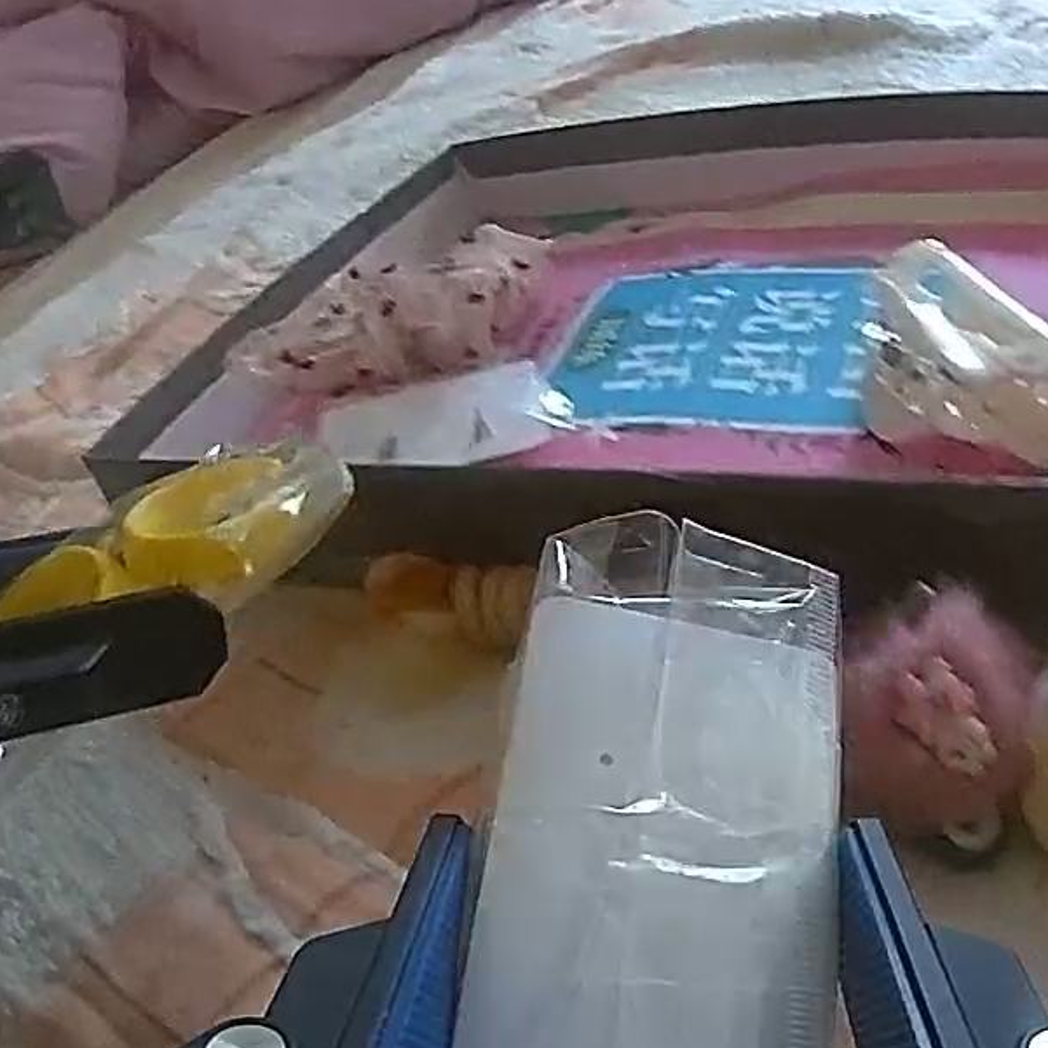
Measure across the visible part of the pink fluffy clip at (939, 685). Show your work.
True size ≈ 3.8 cm
Opposite edges: (939, 588), (939, 832)
Apparent size = 832 - 588 = 244 px
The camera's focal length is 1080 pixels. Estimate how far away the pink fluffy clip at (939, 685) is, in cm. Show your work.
Distance from the camera = focal length * true size / apparent size = 1080 * 3.8 / 244 = 16.8 cm
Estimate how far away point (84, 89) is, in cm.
66.6
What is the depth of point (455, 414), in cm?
28.5
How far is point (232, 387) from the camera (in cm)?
32.2
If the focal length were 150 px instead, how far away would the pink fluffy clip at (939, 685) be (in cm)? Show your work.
Distance from the camera = focal length * true size / apparent size = 150 * 3.8 / 244 = 2.3 cm
